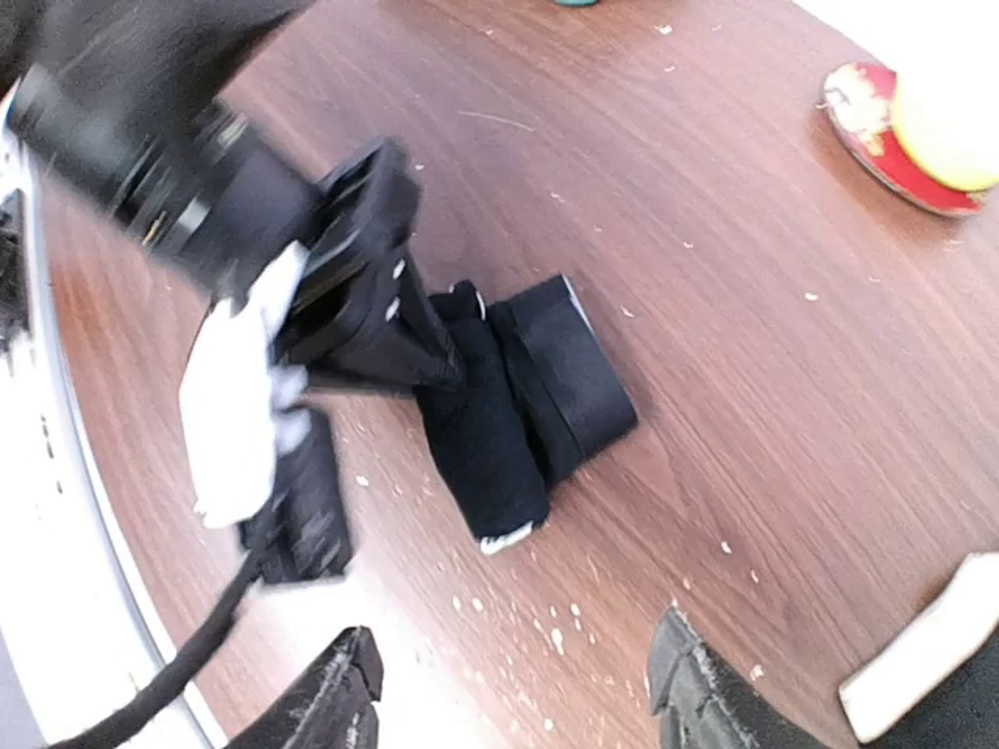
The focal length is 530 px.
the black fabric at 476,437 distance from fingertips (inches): 5.4
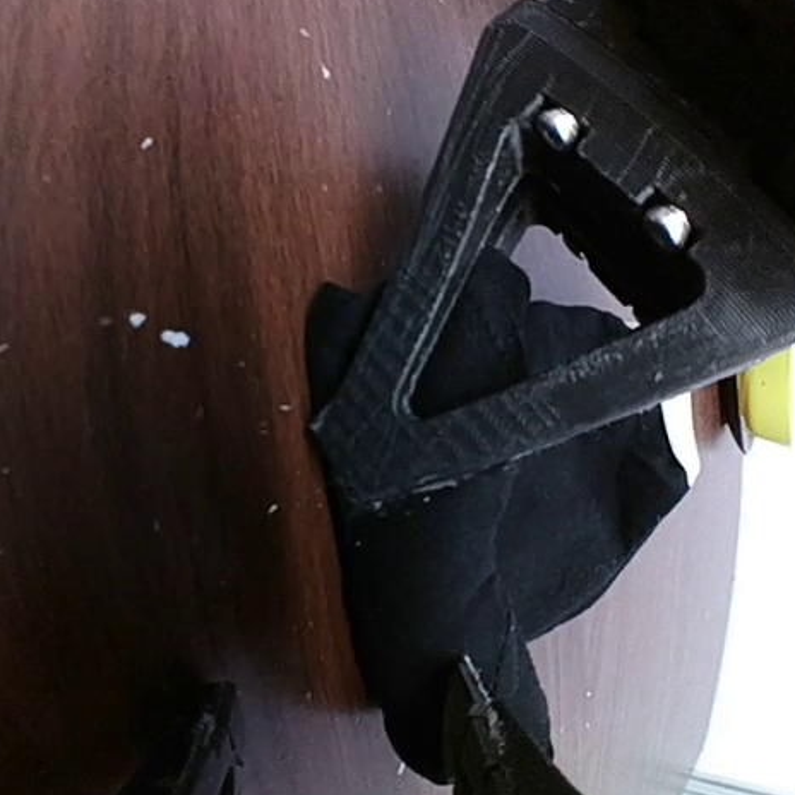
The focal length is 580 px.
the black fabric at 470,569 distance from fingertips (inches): 1.3
